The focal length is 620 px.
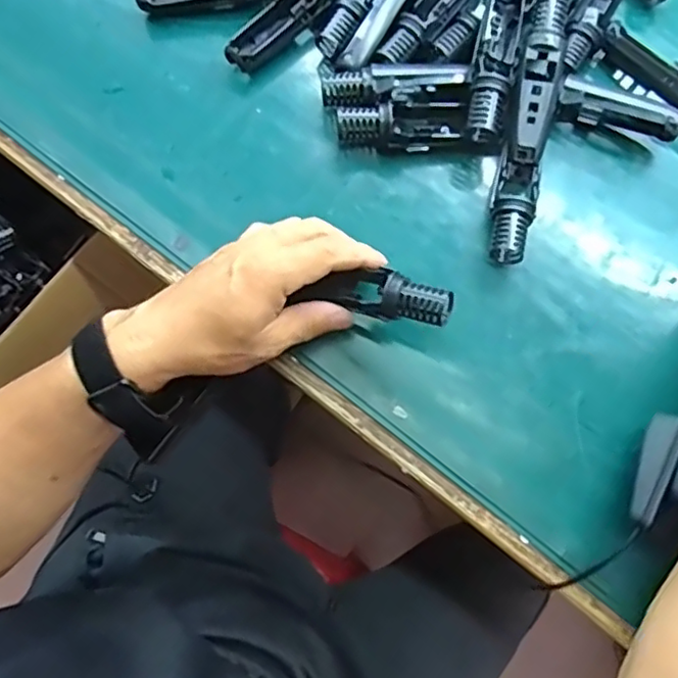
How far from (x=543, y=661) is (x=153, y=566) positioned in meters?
0.433

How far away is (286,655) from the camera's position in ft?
1.547

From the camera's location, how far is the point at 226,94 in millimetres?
472

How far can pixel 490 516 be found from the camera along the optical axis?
0.397 m

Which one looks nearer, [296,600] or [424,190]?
[424,190]

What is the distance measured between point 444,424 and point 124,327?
207 millimetres

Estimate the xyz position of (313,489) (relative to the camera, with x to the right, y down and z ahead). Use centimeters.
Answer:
(-4.2, 26.9, 112.3)

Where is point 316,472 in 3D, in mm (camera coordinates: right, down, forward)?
(-39, 239, 1127)

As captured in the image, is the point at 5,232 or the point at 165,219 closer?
the point at 165,219

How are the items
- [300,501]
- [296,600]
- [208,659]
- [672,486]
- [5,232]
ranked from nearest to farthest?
[672,486] < [208,659] < [296,600] < [5,232] < [300,501]

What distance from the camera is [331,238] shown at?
1.283ft

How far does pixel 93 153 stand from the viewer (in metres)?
0.471

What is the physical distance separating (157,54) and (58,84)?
78mm

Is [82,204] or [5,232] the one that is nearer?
[82,204]

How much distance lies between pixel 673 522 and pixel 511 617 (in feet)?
0.996

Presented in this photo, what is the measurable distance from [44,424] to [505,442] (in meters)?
0.283

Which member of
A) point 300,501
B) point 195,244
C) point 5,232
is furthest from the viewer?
point 300,501

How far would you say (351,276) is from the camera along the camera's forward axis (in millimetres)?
400

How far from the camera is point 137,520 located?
58.0cm

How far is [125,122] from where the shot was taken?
0.468 metres

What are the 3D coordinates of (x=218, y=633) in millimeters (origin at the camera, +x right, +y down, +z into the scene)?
(-87, 214, 462)

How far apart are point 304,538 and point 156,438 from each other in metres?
0.767

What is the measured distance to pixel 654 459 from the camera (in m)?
0.363
